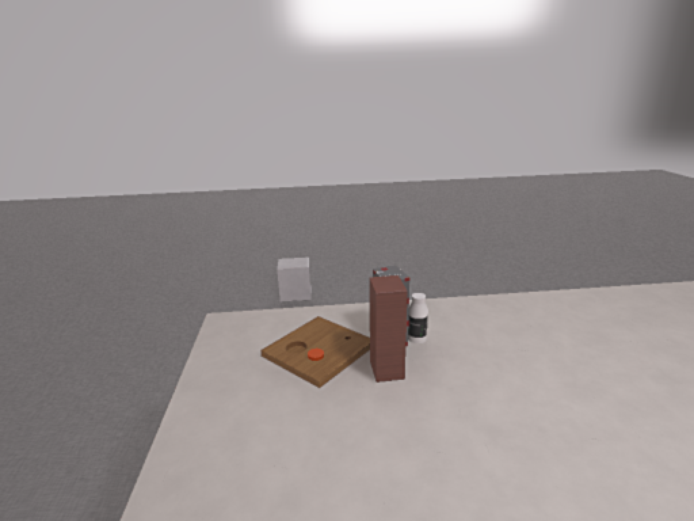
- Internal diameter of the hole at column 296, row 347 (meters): 0.048 m
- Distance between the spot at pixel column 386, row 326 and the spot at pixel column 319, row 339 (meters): 0.221 m
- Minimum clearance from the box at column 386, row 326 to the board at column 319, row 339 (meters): 0.027 m
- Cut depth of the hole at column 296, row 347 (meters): 0.013 m
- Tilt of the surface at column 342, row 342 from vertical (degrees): 89°
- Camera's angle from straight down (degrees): 67°
